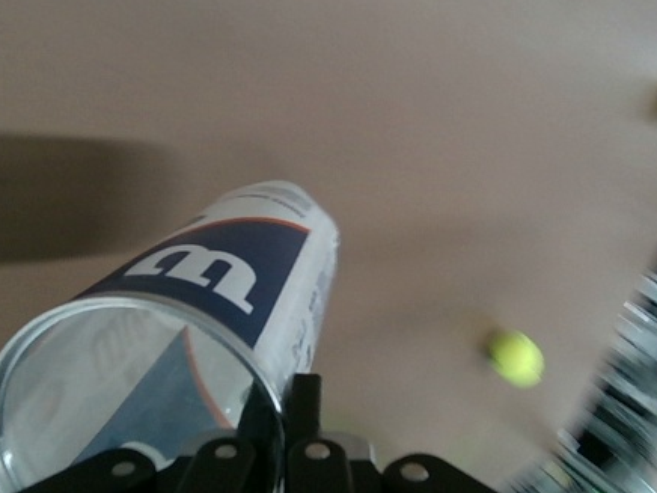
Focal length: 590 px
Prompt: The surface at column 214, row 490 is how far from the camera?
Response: 11.0 cm.

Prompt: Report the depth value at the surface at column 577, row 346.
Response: 113.7 cm.

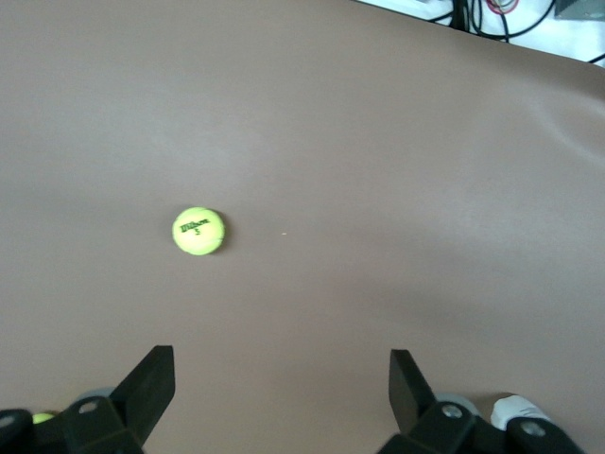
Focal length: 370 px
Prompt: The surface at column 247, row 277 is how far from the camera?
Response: 57.1 cm.

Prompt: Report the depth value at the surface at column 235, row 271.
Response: 57.0 cm.

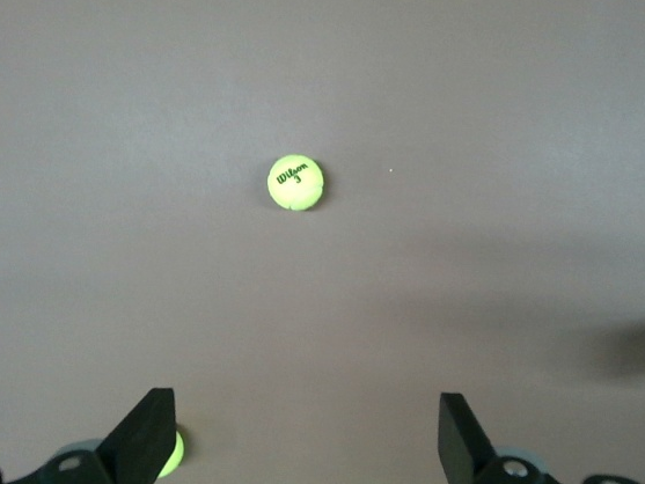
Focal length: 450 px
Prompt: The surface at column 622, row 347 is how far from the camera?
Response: 59.5 cm.

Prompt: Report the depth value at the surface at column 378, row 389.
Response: 62.5 cm.

